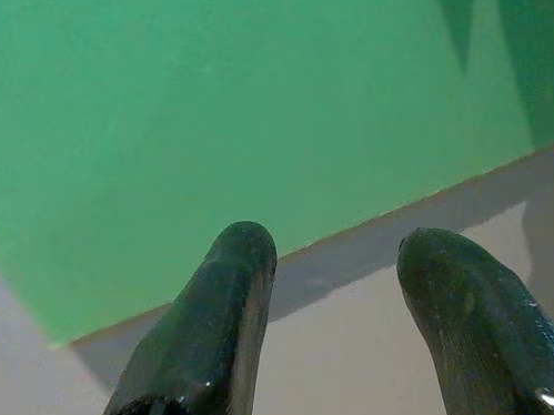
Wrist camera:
[request] Where along the depth axis is the spot at (331, 296), counting from the camera?
[reply] around 0.325 m
[request] Quick check: how far is the spot at (346, 203) from the spot at (331, 296)?
[reply] around 0.081 m
[request] How far from the camera would you say the spot at (303, 119) is?
[reply] around 0.250 m
